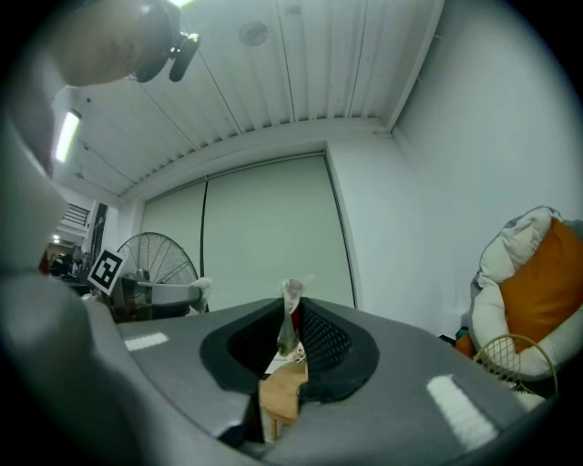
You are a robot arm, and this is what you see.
**Question:** Judge whether pixel (397, 207) lies more than 2 meters away from the camera.
A: No
B: Yes
**Answer:** A

**Question:** Judge whether pixel (255, 109) lies more than 0.9 meters away from the camera.
A: Yes
B: No
**Answer:** A

**Question:** Judge whether pixel (266, 188) lies more than 3 meters away from the camera.
A: No
B: Yes
**Answer:** A

**Question:** Judge whether pixel (401, 280) lies more than 2 meters away from the camera.
A: Yes
B: No
**Answer:** B

**Question:** Judge whether pixel (273, 258) lies more than 0.8 meters away from the camera.
A: No
B: Yes
**Answer:** B

